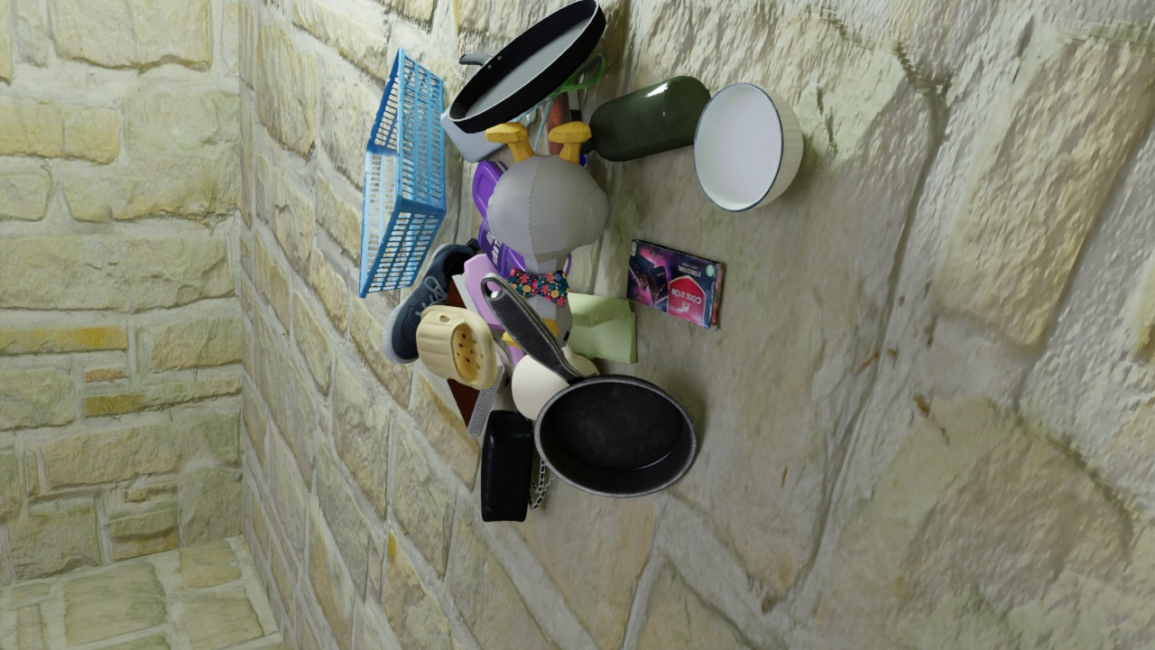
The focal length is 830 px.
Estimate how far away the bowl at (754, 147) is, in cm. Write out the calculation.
Edge pixels: (746, 82), (746, 211)
True span parallel to the image plane ≈ 12.2 cm
Span in pixels = 211 - 82 = 129 px
Depth = focal length * true span / span in pixels = 830 * 12.2 / 129 = 78.5 cm
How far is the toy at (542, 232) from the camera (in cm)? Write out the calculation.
Edge pixels: (559, 126), (562, 346)
True span parallel to the image plane ≈ 25.9 cm
Span in pixels = sqrt((562 - 559)^2 + (346 - 126)^2) = 220 px
Depth = focal length * true span / span in pixels = 830 * 25.9 / 220 = 97.7 cm
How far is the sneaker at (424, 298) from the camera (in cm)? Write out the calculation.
Edge pixels: (459, 244), (391, 362)
True span parallel to the image plane ≈ 22.1 cm
Span in pixels = sqrt((459 - 391)^2 + (362 - 244)^2) = 136 px
Depth = focal length * true span / span in pixels = 830 * 22.1 / 136 = 134.9 cm
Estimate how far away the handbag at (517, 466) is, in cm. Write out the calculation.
Edge pixels: (516, 411), (516, 522)
True span parallel to the image plane ≈ 16.9 cm
Span in pixels = 522 - 411 = 111 px
Depth = focal length * true span / span in pixels = 830 * 16.9 / 111 = 126.4 cm
